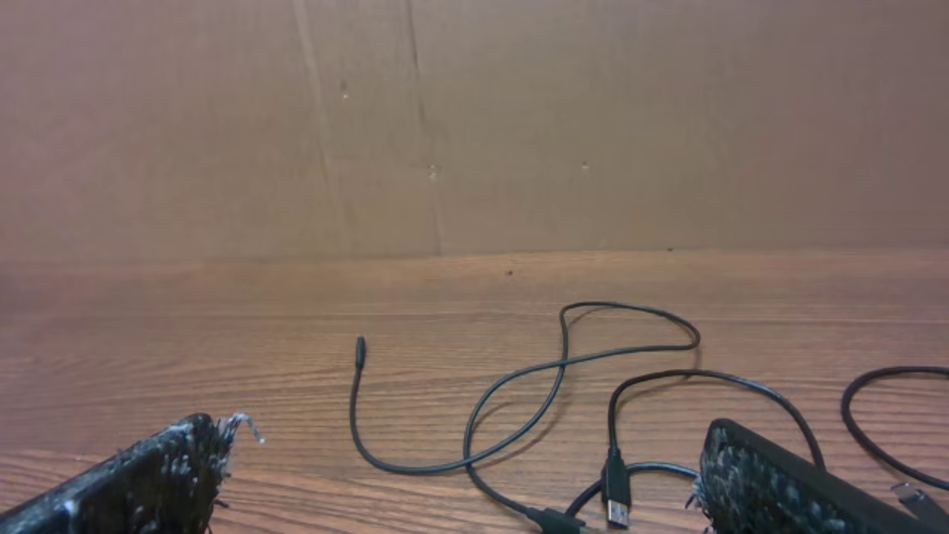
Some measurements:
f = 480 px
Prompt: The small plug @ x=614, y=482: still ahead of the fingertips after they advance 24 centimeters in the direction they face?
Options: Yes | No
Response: No

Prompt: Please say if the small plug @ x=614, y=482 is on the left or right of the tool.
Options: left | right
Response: right

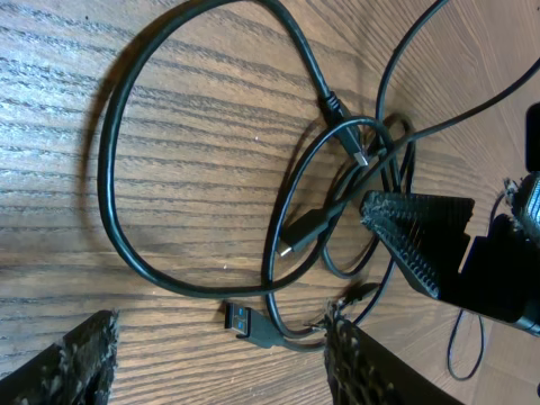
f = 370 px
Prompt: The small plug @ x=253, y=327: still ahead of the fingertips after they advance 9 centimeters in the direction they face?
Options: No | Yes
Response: No

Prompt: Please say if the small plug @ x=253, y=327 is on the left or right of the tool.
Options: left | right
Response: right

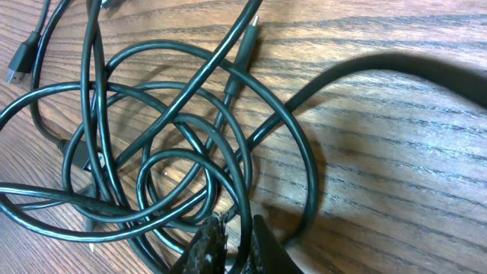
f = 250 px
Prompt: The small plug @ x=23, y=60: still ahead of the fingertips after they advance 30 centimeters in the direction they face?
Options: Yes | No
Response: No

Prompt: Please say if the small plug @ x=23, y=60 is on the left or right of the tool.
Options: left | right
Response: left

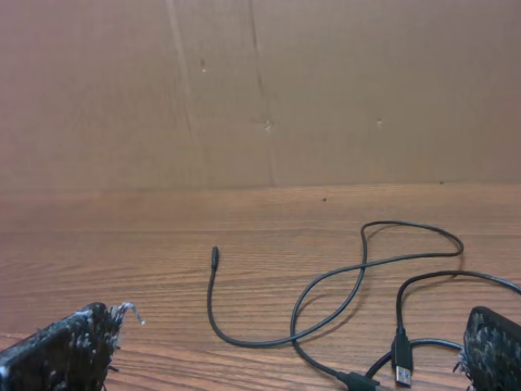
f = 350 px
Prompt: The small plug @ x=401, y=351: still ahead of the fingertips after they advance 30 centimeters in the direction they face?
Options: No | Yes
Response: No

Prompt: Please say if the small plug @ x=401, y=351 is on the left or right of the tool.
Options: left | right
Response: right

